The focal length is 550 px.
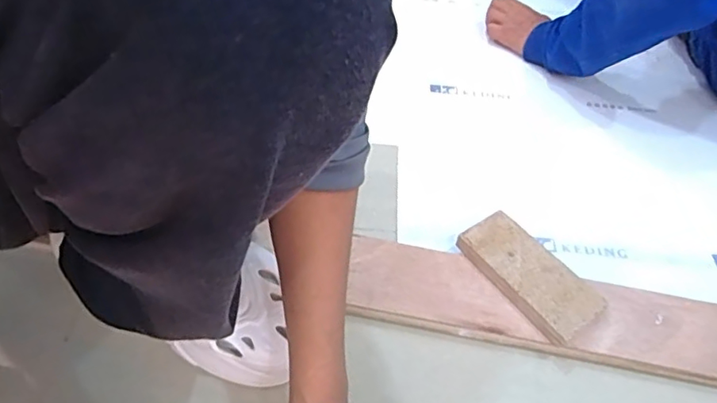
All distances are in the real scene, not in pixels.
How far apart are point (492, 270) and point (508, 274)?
15 millimetres

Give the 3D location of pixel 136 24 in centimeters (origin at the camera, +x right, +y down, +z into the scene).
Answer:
(-5.3, -4.2, 13.1)

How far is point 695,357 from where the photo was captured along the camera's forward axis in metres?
0.50

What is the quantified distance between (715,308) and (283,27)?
0.57 metres

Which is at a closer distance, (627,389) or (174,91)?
(174,91)

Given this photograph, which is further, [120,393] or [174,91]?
[120,393]

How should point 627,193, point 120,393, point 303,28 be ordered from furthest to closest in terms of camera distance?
point 627,193 → point 120,393 → point 303,28

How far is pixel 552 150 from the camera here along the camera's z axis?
721 mm

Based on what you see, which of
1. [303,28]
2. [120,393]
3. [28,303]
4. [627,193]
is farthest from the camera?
[627,193]

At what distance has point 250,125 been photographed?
151mm

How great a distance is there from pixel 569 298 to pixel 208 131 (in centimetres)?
44.8

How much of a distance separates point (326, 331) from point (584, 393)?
0.920 ft

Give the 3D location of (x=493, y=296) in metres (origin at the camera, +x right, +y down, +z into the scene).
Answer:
(0.131, 0.092, 0.534)

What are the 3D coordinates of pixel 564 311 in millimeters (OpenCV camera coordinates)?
(189, 101, 504)

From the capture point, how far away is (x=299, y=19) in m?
0.14

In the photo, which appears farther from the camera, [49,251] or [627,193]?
[627,193]

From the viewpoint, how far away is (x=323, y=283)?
14.15 inches

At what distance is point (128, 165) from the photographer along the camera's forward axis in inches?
7.09

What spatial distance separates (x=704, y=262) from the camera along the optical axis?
0.60 metres

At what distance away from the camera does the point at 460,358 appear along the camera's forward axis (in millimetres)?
511

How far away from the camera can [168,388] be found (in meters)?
0.47

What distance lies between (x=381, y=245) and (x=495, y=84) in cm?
35.4

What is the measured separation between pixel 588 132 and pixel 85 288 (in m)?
0.63
